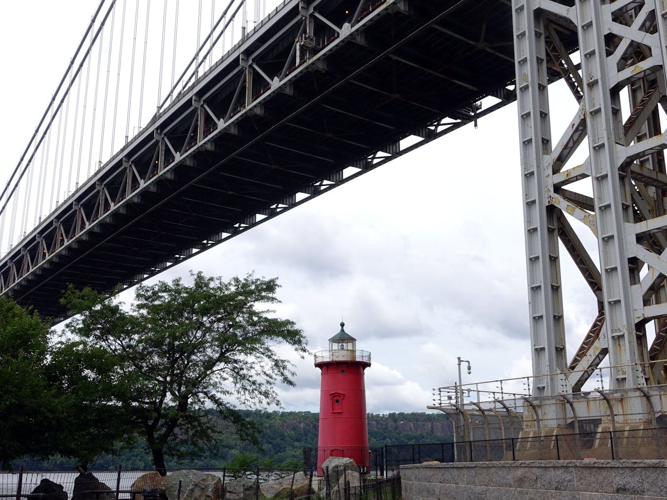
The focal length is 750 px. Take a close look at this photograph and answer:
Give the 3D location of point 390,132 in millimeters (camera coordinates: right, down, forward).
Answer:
(2747, -5680, 36341)

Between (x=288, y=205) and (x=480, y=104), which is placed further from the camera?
(x=288, y=205)

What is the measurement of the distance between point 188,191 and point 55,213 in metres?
15.6

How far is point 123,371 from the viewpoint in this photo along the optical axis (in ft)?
110

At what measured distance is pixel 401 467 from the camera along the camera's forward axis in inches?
830

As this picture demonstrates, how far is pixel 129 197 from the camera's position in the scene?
41980 mm

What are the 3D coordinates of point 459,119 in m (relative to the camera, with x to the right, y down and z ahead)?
(5.81, -6.01, 34.65)

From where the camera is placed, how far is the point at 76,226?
174ft

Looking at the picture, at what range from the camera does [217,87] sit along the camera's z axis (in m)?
34.8

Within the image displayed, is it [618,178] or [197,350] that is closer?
[618,178]

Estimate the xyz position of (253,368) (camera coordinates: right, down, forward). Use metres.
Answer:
(-3.60, 5.37, 34.07)

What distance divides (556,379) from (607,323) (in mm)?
1950

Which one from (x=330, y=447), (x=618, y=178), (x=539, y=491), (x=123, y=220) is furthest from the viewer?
(x=123, y=220)

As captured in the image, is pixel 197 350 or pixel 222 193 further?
pixel 222 193

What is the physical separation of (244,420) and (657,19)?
78.9ft

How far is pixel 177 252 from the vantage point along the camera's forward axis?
5573 centimetres

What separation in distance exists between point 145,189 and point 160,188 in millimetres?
1600

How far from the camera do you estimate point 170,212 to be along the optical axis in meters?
46.6

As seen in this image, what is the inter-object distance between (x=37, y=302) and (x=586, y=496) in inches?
2607

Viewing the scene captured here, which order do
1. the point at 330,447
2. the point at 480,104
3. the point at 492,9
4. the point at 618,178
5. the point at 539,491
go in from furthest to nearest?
the point at 330,447
the point at 480,104
the point at 492,9
the point at 618,178
the point at 539,491

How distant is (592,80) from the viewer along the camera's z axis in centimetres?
1773

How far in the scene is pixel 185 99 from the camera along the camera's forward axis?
36.4m

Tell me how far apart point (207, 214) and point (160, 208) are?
137 inches
